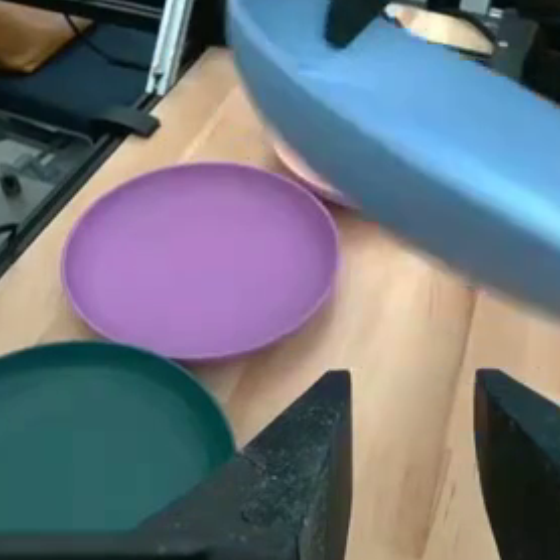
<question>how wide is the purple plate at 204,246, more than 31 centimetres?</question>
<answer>No</answer>
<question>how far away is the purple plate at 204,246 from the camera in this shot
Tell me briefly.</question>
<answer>Close to 50.3 centimetres.</answer>
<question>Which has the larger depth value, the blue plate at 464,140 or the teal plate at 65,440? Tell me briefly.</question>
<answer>The teal plate.</answer>
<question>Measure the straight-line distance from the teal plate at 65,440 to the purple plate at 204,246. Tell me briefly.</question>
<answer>It's about 18.0 centimetres.</answer>
